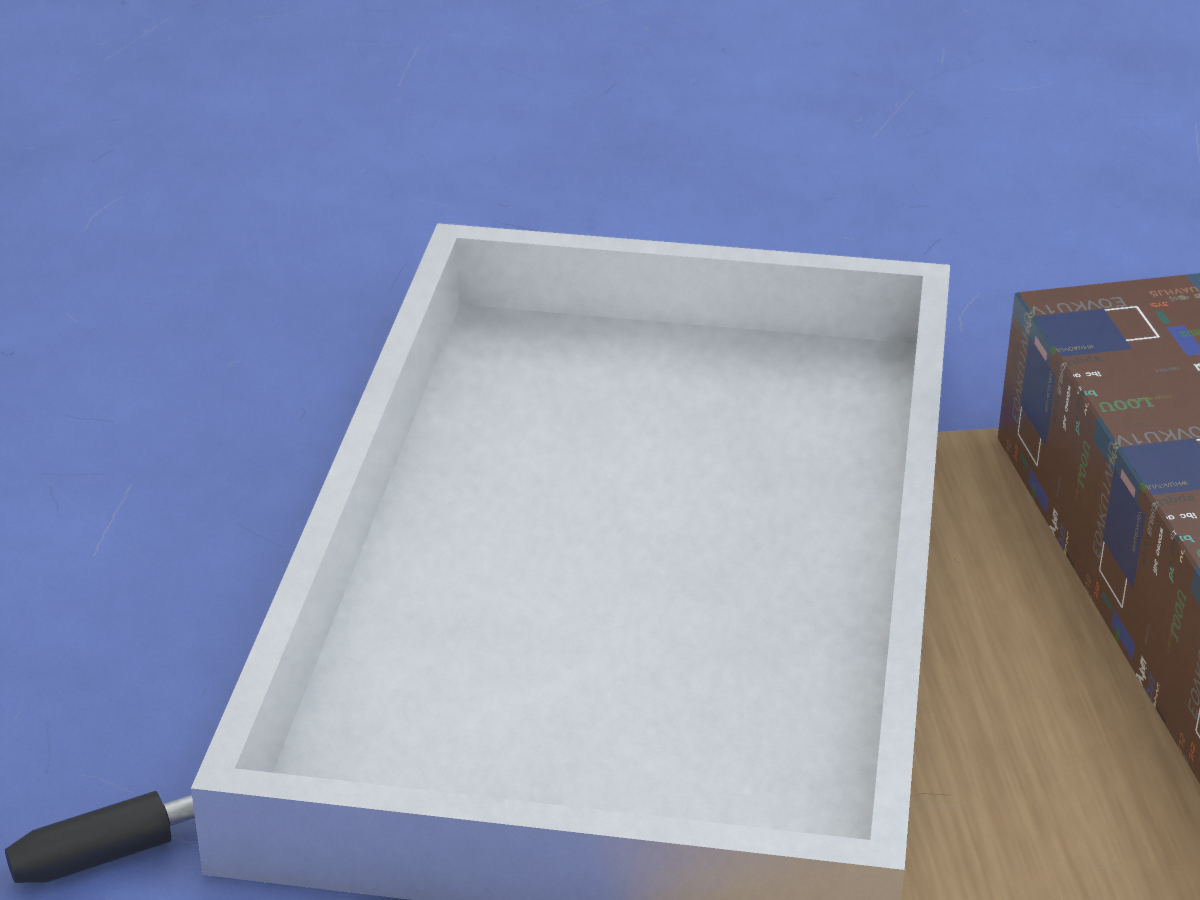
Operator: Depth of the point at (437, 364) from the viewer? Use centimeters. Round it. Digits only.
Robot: 71
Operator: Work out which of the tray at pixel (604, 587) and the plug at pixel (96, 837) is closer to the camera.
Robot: plug
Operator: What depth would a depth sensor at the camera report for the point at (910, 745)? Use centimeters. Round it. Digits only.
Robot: 54
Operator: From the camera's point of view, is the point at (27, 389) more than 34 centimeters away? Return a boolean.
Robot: True
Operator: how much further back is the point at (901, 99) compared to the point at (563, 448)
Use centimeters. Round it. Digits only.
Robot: 19
